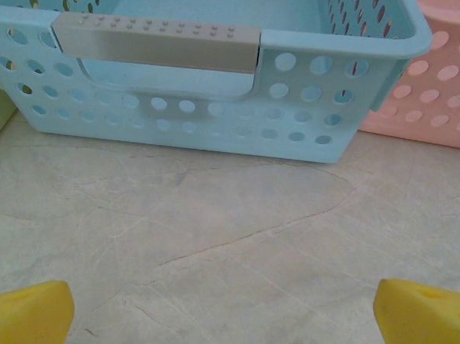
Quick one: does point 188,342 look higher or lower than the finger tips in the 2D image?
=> Lower
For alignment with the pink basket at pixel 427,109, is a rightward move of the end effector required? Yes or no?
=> Yes
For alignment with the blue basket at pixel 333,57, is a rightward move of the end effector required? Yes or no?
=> Yes
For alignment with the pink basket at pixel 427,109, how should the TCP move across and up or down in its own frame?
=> 11.8 cm to the right / 3.5 cm up
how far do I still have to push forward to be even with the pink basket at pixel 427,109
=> 10.3 cm
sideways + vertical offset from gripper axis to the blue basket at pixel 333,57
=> 4.3 cm to the right / 6.5 cm up
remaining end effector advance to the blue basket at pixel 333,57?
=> 5.6 cm
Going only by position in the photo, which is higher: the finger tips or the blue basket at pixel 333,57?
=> The blue basket at pixel 333,57
